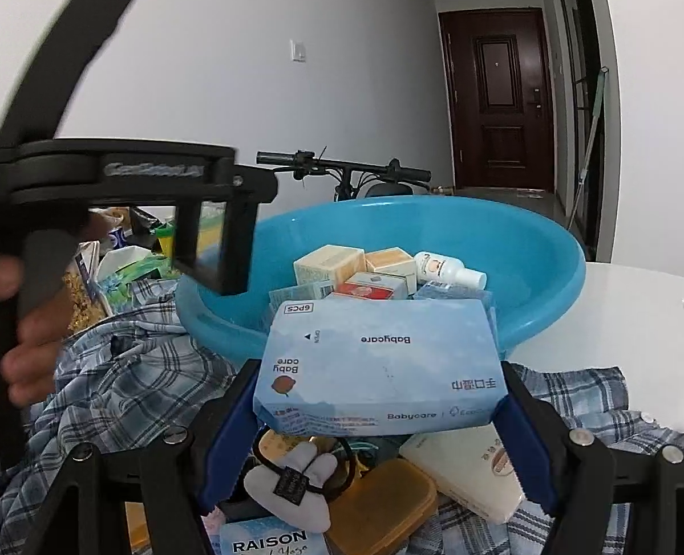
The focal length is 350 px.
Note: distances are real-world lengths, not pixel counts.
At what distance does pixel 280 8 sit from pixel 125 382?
139.5cm

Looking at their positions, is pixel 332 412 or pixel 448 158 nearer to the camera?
pixel 332 412

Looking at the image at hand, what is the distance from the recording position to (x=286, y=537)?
14.0 centimetres

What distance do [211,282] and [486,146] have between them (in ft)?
13.31

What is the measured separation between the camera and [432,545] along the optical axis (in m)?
0.14

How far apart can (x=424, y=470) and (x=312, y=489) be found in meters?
0.06

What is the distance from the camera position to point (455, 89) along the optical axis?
135.16 inches

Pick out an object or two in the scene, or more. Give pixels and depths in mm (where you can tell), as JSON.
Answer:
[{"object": "hair tie", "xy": [342, 468]}, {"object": "wipes pack", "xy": [381, 370], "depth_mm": 97}, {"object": "wide blue plastic basin", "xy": [541, 256], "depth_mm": 270}, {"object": "glossy white round table", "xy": [655, 313], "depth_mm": 266}]

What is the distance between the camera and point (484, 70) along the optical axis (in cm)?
316.4

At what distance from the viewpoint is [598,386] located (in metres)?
0.21

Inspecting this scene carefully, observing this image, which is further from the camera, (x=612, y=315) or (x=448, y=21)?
(x=448, y=21)

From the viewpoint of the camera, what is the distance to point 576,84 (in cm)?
201.5

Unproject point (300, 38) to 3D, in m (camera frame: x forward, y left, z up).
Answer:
(1.214, 0.196, 0.994)

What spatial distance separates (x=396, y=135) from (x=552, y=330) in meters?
2.21

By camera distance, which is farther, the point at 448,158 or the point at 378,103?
the point at 448,158

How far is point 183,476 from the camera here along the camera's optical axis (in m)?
0.07

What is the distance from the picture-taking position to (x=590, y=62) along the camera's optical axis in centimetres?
153.9

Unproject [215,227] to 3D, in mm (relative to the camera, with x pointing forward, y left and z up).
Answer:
(187, 71, 28)
